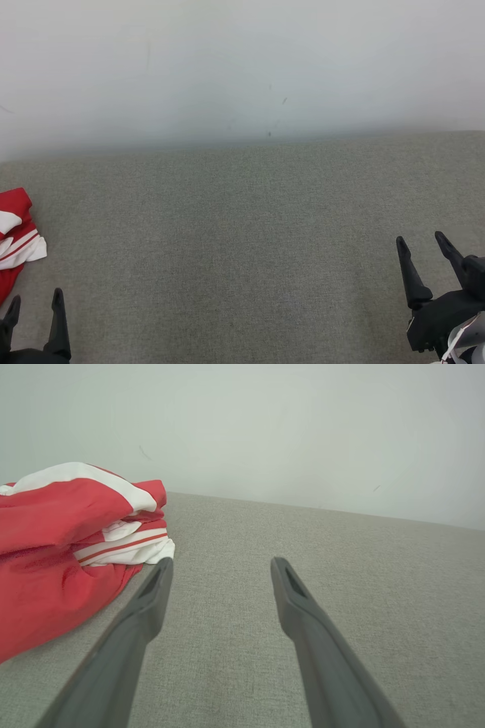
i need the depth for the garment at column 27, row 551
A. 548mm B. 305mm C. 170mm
C
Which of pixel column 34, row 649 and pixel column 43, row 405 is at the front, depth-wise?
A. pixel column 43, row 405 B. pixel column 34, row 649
B
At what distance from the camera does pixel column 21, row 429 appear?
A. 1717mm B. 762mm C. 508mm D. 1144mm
C
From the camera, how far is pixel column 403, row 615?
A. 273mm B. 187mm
A
